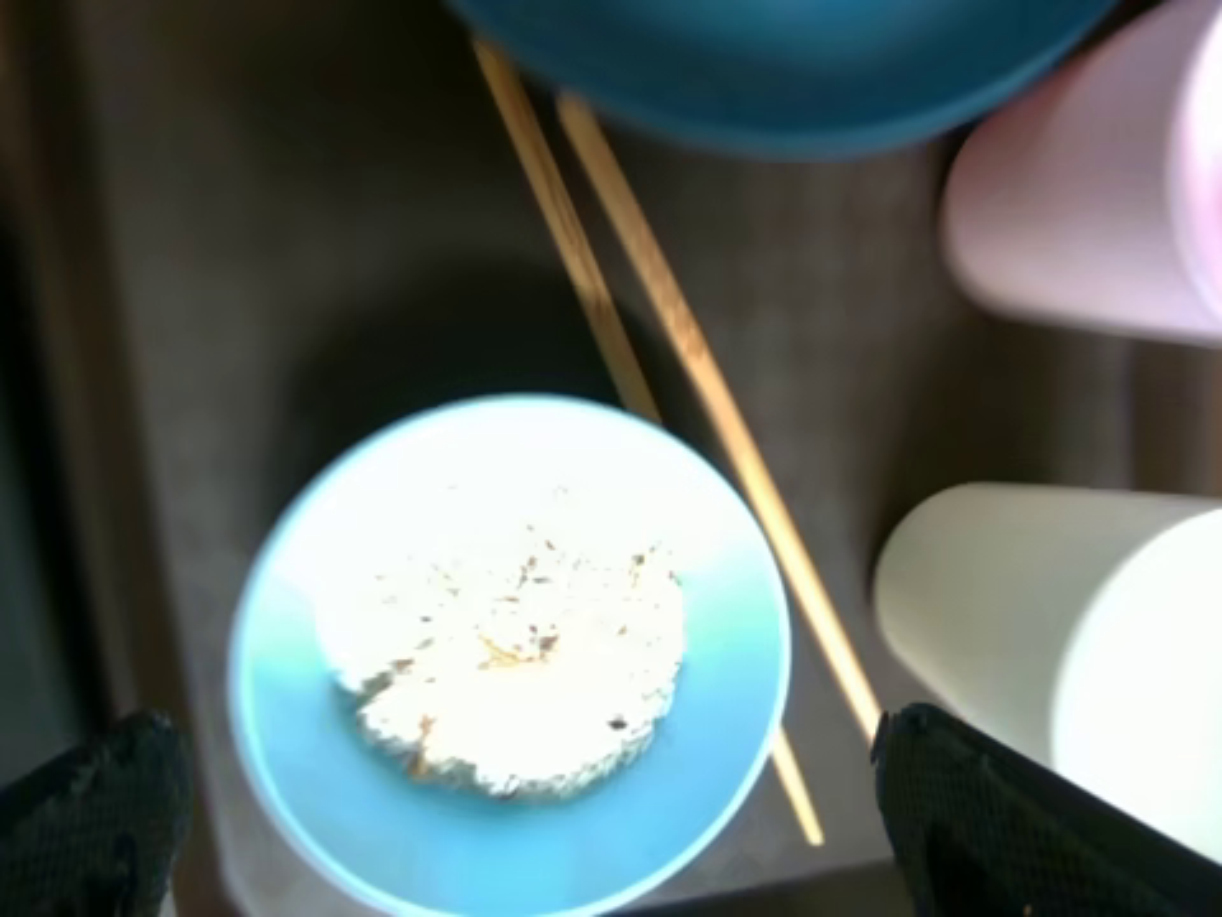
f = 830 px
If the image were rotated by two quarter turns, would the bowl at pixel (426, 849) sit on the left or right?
right
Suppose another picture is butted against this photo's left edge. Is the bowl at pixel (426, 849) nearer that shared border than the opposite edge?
yes
